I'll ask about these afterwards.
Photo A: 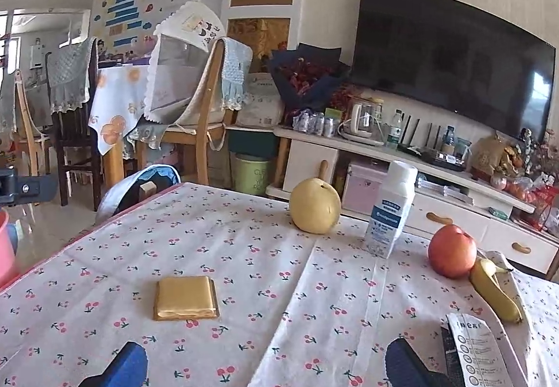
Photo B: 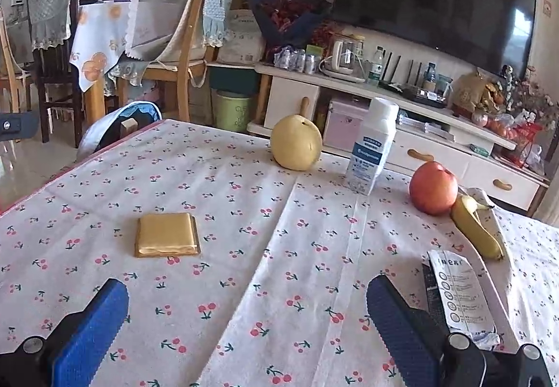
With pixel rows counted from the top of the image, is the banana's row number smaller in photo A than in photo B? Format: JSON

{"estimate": "no"}

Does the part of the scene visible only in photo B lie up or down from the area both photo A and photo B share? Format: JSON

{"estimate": "down"}

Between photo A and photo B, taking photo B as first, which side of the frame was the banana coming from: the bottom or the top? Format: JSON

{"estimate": "the top"}

